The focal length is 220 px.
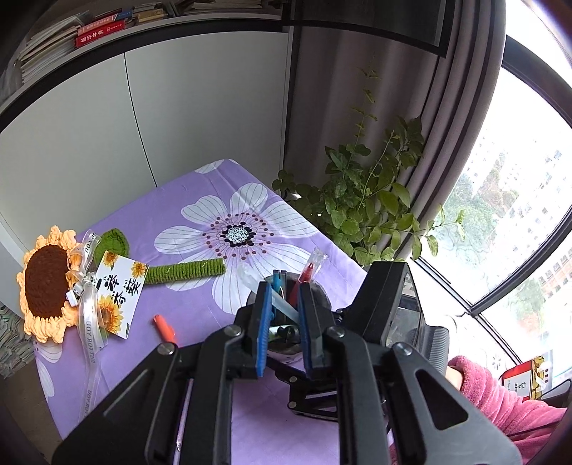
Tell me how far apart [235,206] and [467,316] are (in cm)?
131.6

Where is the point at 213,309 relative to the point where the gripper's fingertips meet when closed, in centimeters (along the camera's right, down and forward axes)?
(-9.5, 6.3, 13.0)

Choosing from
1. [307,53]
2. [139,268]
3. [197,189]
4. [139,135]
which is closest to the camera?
[139,268]

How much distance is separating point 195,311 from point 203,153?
561 millimetres

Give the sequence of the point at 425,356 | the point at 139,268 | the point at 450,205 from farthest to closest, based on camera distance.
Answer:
the point at 450,205
the point at 139,268
the point at 425,356

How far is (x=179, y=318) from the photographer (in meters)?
0.246

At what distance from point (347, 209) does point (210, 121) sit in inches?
19.66

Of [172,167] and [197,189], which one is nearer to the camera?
[197,189]

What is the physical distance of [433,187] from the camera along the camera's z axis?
0.557 metres

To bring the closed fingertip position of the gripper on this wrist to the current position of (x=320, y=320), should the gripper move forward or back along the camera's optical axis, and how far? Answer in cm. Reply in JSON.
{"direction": "back", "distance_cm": 4.0}

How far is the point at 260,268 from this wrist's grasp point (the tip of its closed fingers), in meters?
0.181

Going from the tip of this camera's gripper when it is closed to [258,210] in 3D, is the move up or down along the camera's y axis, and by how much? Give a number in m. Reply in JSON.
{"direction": "up", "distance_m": 0.075}

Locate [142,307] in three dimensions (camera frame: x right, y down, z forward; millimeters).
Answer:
(-203, 103, 246)

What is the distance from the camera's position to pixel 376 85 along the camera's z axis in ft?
1.642

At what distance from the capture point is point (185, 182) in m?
0.418

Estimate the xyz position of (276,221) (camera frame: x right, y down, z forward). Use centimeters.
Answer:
(-1.9, -2.0, 36.6)

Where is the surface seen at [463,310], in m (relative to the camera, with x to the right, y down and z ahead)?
(0.991, 0.433, 0.883)

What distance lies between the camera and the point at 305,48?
58.4 cm

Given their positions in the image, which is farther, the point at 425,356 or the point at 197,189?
the point at 197,189

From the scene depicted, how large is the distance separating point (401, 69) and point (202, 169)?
60.8 cm

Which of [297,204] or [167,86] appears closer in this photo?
[167,86]

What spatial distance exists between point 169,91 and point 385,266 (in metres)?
0.626

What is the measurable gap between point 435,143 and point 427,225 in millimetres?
240

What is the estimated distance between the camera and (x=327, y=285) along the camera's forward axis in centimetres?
29.7

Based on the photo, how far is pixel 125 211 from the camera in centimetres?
35.2

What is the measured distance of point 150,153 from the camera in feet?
1.685

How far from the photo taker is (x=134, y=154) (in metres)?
0.477
